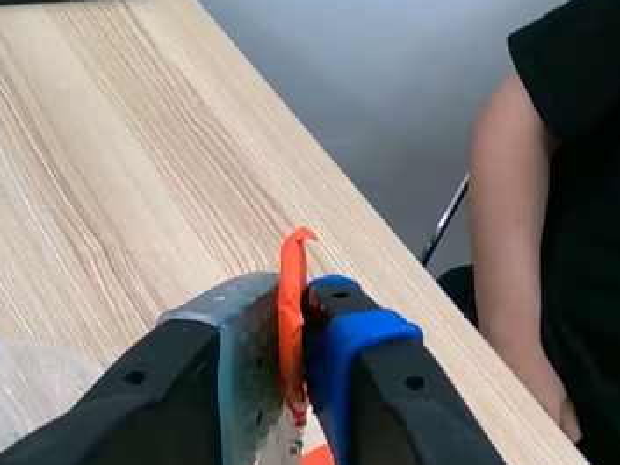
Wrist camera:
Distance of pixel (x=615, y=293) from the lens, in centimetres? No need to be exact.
61 cm
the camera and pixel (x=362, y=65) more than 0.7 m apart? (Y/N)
Y
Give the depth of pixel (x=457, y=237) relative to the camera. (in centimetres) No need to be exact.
94 cm
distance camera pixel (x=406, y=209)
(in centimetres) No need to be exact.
104 cm
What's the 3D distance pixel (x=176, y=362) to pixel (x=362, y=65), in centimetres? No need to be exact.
82 cm
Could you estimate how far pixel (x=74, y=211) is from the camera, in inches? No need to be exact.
20 in
